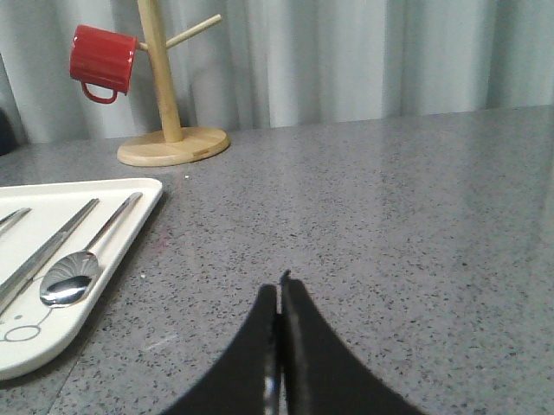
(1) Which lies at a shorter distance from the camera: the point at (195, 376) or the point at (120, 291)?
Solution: point at (195, 376)
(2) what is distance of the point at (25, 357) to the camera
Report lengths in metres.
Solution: 0.220
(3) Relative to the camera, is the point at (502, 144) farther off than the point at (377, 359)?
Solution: Yes.
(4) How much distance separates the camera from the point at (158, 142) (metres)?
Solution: 0.589
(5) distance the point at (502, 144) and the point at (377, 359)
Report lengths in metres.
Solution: 0.390
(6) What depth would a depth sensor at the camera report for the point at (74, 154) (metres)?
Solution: 0.610
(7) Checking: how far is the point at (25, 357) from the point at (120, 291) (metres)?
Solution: 0.077
